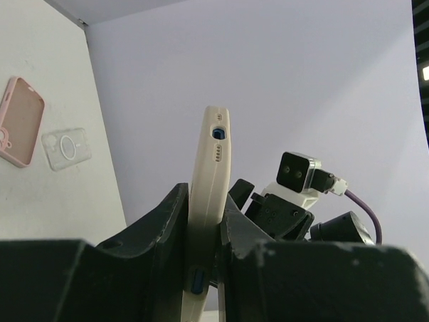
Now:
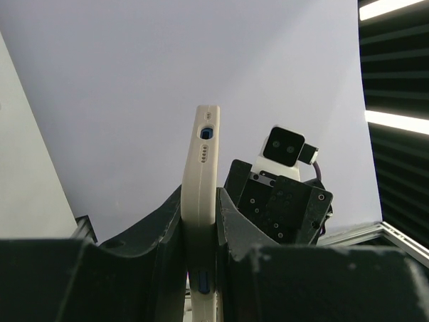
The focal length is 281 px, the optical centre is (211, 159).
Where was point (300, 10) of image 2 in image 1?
[356, 74]
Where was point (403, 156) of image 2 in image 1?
out of view
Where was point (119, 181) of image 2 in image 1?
hidden
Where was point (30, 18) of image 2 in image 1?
[121, 85]
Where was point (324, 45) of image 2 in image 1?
[383, 105]
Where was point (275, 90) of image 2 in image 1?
[332, 148]
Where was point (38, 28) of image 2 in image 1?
[125, 92]
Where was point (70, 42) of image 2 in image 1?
[149, 103]
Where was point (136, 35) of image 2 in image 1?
[204, 98]
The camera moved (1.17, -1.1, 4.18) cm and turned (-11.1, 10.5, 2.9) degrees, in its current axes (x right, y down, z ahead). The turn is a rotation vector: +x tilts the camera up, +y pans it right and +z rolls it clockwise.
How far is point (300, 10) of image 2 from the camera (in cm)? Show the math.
In image 1: (356, 74)
Lens distortion: small
With the camera's turn undone = (356, 74) rotated by (11.1, -10.5, -2.9) degrees = (299, 13)
Parallax in y = 13 − 10 = 3 px, too small to triangulate
Depth by eye ≈ 77.4 cm
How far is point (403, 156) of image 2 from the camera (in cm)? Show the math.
In image 1: out of view, so can't triangulate
Depth by eye ≈ 242.8 cm
